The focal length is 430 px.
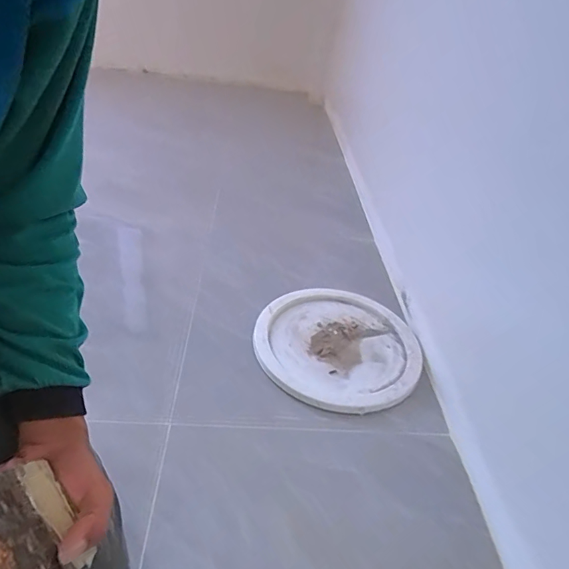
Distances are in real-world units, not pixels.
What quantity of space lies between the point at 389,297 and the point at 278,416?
39.5cm

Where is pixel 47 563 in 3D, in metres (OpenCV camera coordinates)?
(-0.160, 0.189, 0.289)

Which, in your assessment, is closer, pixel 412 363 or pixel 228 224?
pixel 412 363

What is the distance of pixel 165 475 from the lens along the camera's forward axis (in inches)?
21.50

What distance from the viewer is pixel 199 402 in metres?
0.638

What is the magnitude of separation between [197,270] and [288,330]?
268 millimetres

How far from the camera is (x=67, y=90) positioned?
28.6cm

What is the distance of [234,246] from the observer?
3.412 feet

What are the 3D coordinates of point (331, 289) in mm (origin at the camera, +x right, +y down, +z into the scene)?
(97, 10, 892)

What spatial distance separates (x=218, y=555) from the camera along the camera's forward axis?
18.95 inches

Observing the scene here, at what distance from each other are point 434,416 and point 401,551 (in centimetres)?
21.3

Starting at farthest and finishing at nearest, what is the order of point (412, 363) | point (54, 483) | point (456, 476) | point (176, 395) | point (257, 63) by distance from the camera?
1. point (257, 63)
2. point (412, 363)
3. point (176, 395)
4. point (456, 476)
5. point (54, 483)

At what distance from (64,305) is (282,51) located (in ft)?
3.912

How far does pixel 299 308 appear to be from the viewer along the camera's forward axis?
2.724 ft

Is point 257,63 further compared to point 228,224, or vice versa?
point 257,63

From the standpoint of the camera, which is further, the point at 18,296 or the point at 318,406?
the point at 318,406

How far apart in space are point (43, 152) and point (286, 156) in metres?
1.155

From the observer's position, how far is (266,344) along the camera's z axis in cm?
74.2

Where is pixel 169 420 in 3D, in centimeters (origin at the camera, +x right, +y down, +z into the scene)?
(-16.4, 19.4, 60.9)

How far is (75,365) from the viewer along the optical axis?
1.247 feet

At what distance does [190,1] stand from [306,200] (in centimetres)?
68.9

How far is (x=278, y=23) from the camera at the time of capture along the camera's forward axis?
1.176 meters

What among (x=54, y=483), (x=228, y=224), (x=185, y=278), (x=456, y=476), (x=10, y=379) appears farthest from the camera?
(x=228, y=224)
